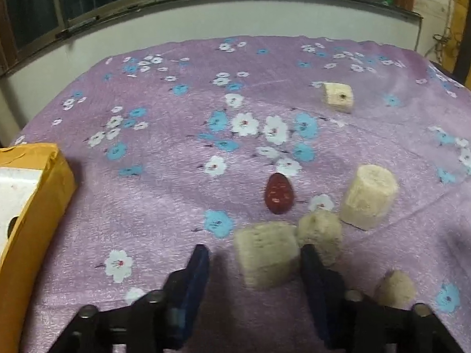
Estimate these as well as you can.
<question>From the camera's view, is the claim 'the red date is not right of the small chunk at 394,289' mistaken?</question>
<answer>No</answer>
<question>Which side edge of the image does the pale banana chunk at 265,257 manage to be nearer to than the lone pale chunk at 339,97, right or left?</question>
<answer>Left</answer>
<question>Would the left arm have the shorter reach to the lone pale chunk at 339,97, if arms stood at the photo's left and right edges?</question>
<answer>No</answer>
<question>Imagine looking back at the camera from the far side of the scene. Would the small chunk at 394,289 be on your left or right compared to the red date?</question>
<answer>Left</answer>
